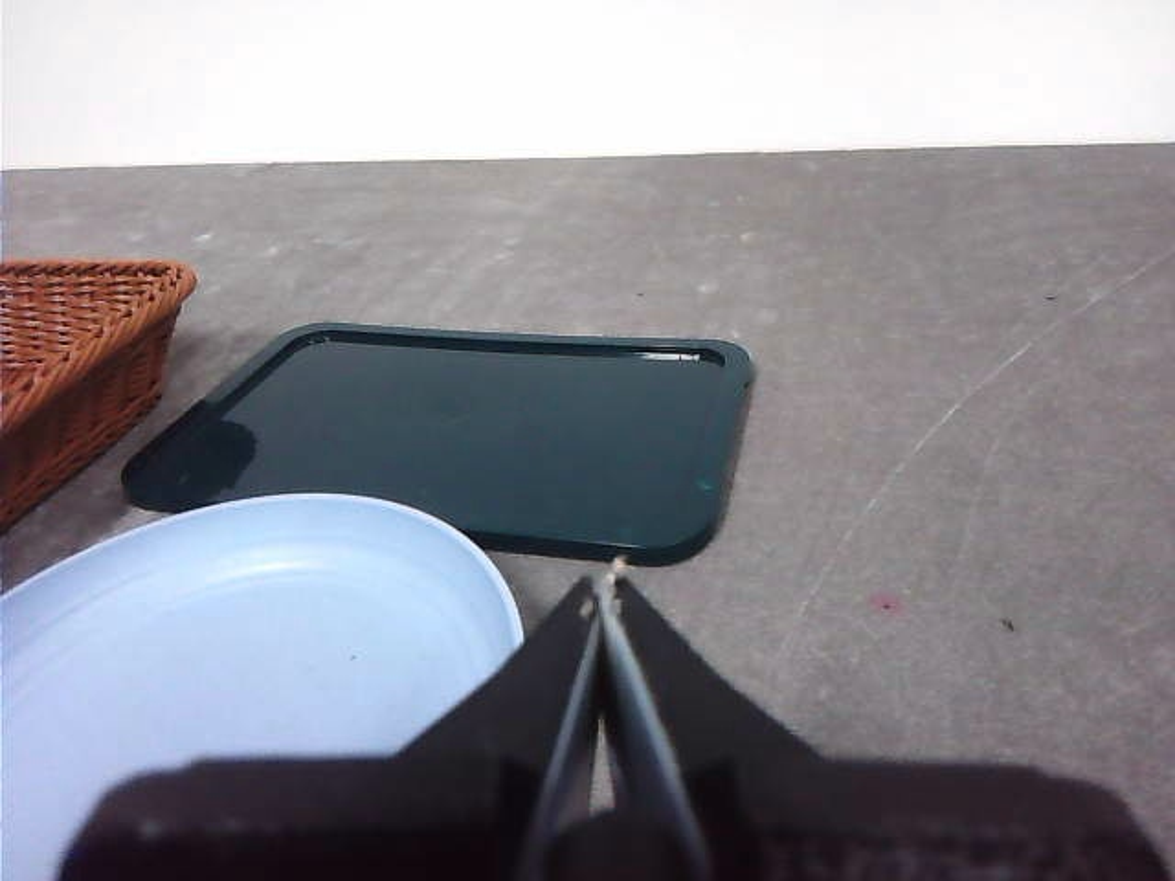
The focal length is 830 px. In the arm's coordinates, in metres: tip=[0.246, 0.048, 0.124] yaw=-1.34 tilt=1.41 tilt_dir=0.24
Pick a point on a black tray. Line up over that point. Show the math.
Black tray: at (553, 445)
Spot straight below the gripper: below the picture
Offset right in the picture ≈ -0.026 m
Offset up in the picture ≈ 0.209 m
Picture right, in the arm's axes = (cos(yaw), sin(yaw)) = (cos(-1.34), sin(-1.34)) = (0.229, -0.973)
Picture up, in the arm's axes = (-sin(yaw), cos(yaw)) = (0.973, 0.229)
Move = offset right × picture right + offset up × picture up = -0.026 × (0.229, -0.973) + 0.209 × (0.973, 0.229) = (0.197, 0.073) m
New position = tip + move = (0.246, 0.048) + (0.197, 0.073) = (0.443, 0.121) m
Distance to move = √(0.197² + 0.073²) = 0.210 m
Lined up already (within 0.02 m)? 0.210 ≥ 0.02, so no
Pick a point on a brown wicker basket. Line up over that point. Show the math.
Brown wicker basket: at (67, 395)
Spot straight below the gripper: below the picture
Offset right in the picture ≈ -0.229 m
Offset up in the picture ≈ 0.208 m
Picture right, in the arm's axes = (cos(yaw), sin(yaw)) = (cos(-1.34), sin(-1.34)) = (0.229, -0.973)
Picture up, in the arm's axes = (-sin(yaw), cos(yaw)) = (0.973, 0.229)
Move = offset right × picture right + offset up × picture up = -0.229 × (0.229, -0.973) + 0.208 × (0.973, 0.229) = (0.150, 0.270) m
New position = tip + move = (0.246, 0.048) + (0.150, 0.270) = (0.396, 0.318) m
Distance to move = √(0.150² + 0.270²) = 0.309 m
Lined up already (within 0.02 m)? 0.309 ≥ 0.02, so no
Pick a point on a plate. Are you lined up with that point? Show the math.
Plate: at (276, 624)
Spot straight below the gripper: below the picture
Offset right in the picture ≈ -0.122 m
Offset up in the picture ≈ 0.120 m
Picture right, in the arm's axes = (cos(yaw), sin(yaw)) = (cos(-1.34), sin(-1.34)) = (0.229, -0.973)
Picture up, in the arm's axes = (-sin(yaw), cos(yaw)) = (0.973, 0.229)
Move = offset right × picture right + offset up × picture up = -0.122 × (0.229, -0.973) + 0.120 × (0.973, 0.229) = (0.089, 0.146) m
New position = tip + move = (0.246, 0.048) + (0.089, 0.146) = (0.335, 0.194) m
Distance to move = √(0.089² + 0.146²) = 0.171 m
Lined up (within 0.02 m)? 0.171 ≥ 0.02, so no
